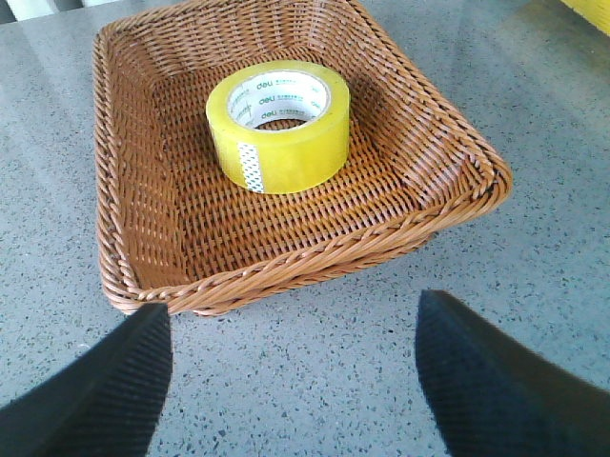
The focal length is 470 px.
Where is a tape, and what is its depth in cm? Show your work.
Location: (287, 161)
Edges: (210, 126), (348, 126)
Apparent size = 348 - 210 = 138 px
Real size: about 10.1 cm
Depth = focal length * real size / apparent size = 470 * 10.1 / 138 = 34.4 cm
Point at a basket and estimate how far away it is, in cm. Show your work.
Location: (192, 242)
Edges: (96, 160), (494, 150)
Apparent size = sqrt((494 - 96)^2 + (160 - 150)^2) = 398 px
Real size: about 25.6 cm
Depth = focal length * real size / apparent size = 470 * 25.6 / 398 = 30.2 cm
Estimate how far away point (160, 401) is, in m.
0.106
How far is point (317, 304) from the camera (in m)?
0.303
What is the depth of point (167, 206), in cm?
34.5
